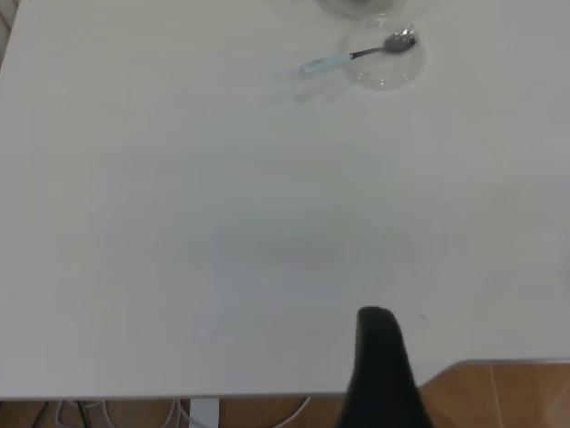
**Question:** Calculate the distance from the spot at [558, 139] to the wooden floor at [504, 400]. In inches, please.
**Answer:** about 29.3in

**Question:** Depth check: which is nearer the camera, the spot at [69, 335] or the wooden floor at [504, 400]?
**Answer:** the spot at [69, 335]

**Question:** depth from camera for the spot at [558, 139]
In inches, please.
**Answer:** about 21.2in

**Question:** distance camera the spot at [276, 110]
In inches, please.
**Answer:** about 22.1in

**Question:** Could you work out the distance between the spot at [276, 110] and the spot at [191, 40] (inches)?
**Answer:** about 5.0in

